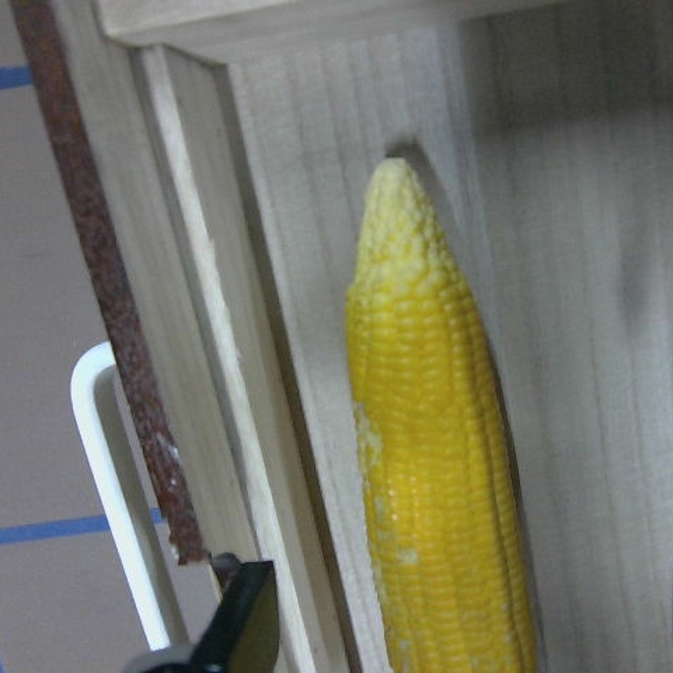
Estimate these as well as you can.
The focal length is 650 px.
- what's the in-plane offset to the white handle at pixel (110, 478) from the tool tip's line
(Unit: cm)
- Move 11 cm left and 1 cm up to align with the white handle at pixel (110, 478).
- What left-right and up-down translation of the end effector aligns it with the corn at pixel (438, 464), leaving depth alone? (Unit: cm)
- 1 cm left and 2 cm up, then it's aligned.
- What is the projected distance from the fingertips to the white handle at pixel (110, 478) along the approach direction? (Unit: cm)
- I'd say 4 cm.
- What distance is the corn at pixel (438, 464) from the camera at? (Unit: cm)
- 19 cm from the camera.
